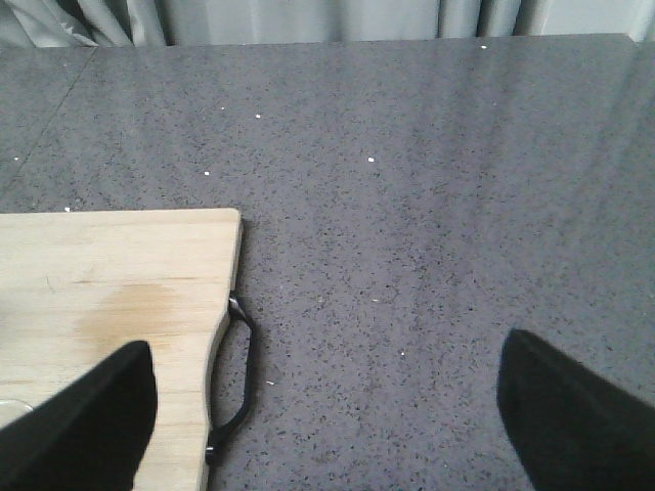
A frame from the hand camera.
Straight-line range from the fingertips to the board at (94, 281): 29 centimeters.
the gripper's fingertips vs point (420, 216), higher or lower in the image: Lower.
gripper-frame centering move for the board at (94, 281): Left: 16 centimeters and down: 8 centimeters.
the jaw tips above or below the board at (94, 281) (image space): Below.
